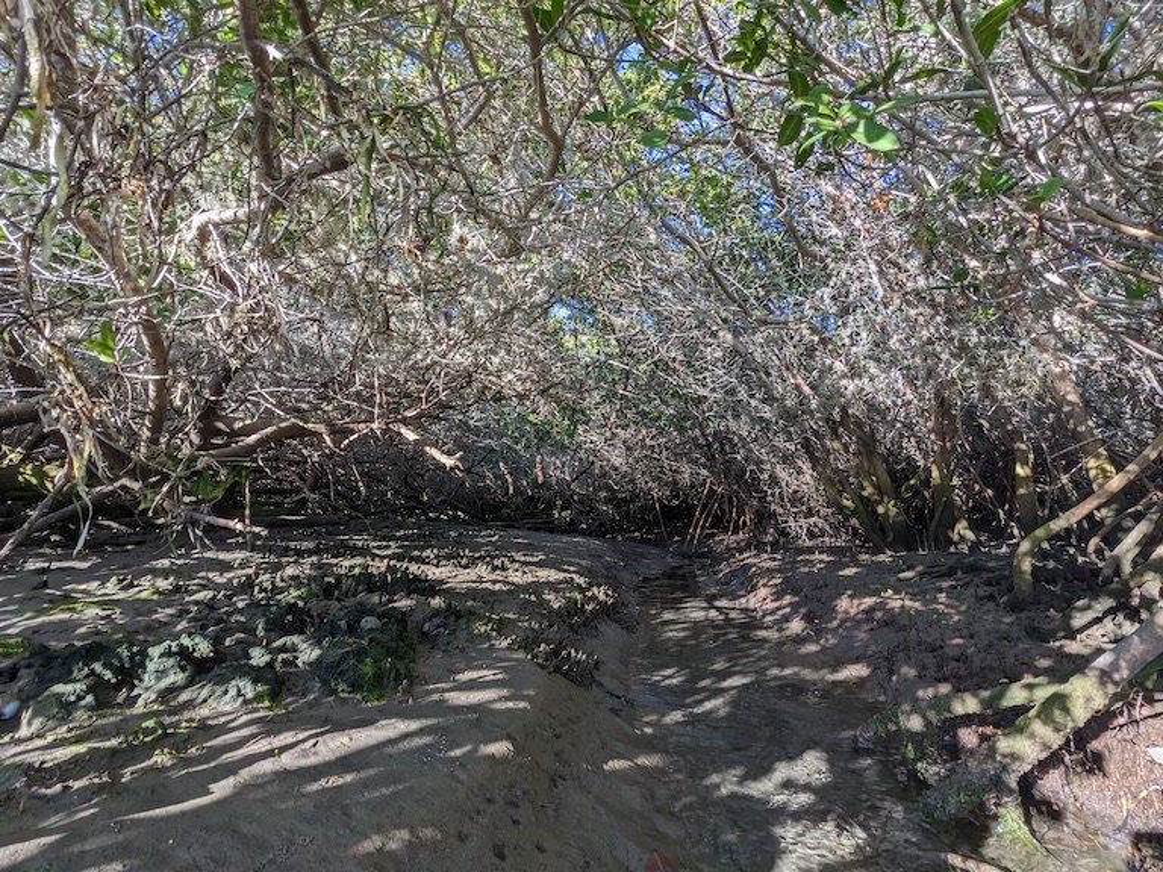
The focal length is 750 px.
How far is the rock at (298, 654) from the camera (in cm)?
459.8
